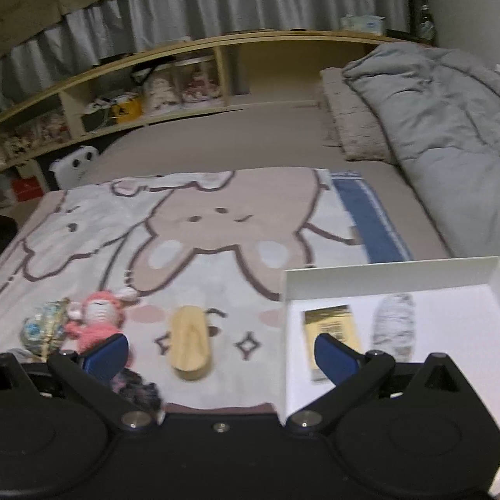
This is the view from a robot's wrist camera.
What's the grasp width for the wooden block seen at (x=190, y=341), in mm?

Just about 52 mm.

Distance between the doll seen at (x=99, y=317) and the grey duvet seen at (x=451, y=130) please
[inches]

I get 29 in.

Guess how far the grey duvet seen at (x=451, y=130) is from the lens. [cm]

Its depth is about 42 cm.

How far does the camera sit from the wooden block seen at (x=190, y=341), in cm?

About 32 cm.

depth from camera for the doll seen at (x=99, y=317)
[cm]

Its depth is about 33 cm.

